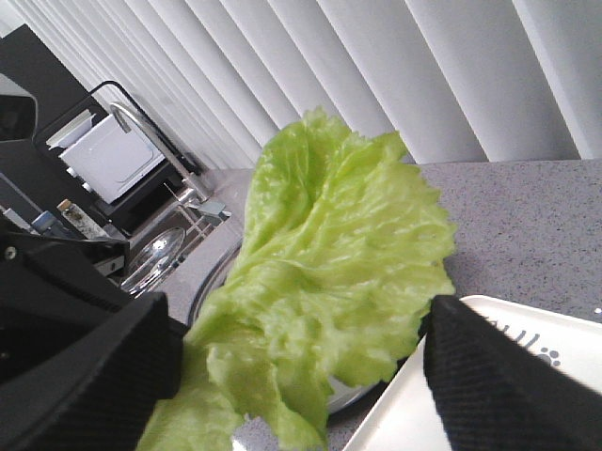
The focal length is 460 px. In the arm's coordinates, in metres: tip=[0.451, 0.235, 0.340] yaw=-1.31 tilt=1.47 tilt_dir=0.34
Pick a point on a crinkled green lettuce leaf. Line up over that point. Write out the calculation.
Crinkled green lettuce leaf: pixel (335, 276)
Going straight down, the gripper lands at: (330, 353)
Gap right in the image ≈ 0.008 m
Gap up in the image ≈ 0.020 m
Image right, in the arm's axes = (cos(yaw), sin(yaw)) = (cos(-1.31), sin(-1.31)) = (0.258, -0.966)
Image up, in the arm's axes = (-sin(yaw), cos(yaw)) = (0.966, 0.258)
Move = gap right × image right + gap up × image up = 0.008 × (0.258, -0.966) + 0.020 × (0.966, 0.258) = (0.021, -0.003) m
Goal = tip + move = (0.451, 0.235) + (0.021, -0.003) = (0.472, 0.232) m
Length of the move = √(0.021² + (-0.003)²) = 0.021 m
Lined up to begin with (within 0.02 m)? 0.021 ≥ 0.02, so no
